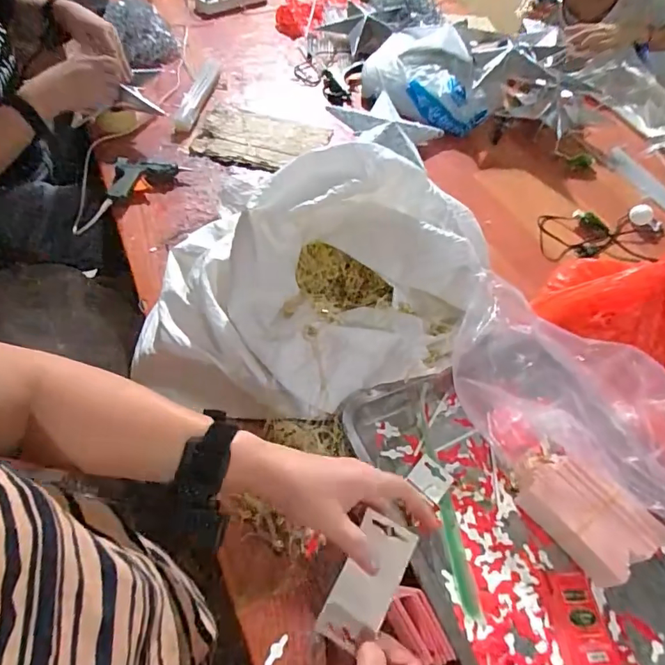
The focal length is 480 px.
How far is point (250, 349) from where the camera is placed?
60.1 centimetres

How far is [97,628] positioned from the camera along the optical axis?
0.251 m

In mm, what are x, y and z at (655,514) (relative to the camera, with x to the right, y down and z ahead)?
(366, 203, 581)

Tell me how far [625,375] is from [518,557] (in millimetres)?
251

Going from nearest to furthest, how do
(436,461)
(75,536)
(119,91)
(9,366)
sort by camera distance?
1. (75,536)
2. (9,366)
3. (436,461)
4. (119,91)

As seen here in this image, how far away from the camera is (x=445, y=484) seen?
0.611m

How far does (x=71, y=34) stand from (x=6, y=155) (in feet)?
1.148

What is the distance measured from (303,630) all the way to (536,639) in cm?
24.2

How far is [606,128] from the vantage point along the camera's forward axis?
1.080m

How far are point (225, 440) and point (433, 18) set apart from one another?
4.322 feet

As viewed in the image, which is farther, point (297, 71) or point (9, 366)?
point (297, 71)

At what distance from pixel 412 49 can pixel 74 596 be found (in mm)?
1172

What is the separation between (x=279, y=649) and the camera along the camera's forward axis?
0.501m

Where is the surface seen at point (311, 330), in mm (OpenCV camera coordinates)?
(-27, -5, 577)

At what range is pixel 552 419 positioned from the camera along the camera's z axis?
623 millimetres

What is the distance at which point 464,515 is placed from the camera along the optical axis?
594 millimetres

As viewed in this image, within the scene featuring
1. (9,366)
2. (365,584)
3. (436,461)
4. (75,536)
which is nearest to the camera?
(75,536)

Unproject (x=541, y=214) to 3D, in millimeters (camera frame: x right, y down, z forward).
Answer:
(395, -227, 905)

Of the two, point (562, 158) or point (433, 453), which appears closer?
point (433, 453)

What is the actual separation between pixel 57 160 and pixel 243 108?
425 mm

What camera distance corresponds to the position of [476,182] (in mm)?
948

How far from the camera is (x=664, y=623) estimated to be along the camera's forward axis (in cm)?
56.7
